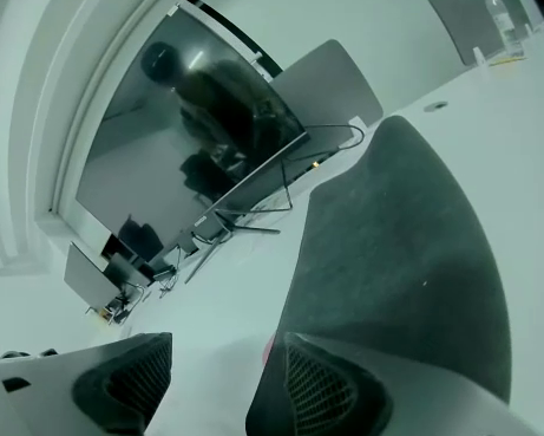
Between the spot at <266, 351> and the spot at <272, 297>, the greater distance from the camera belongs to the spot at <272, 297>.
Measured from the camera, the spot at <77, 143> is 66.0 cm away.
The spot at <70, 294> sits 85.5 cm from the camera.
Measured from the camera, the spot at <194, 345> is 22.8 cm away.
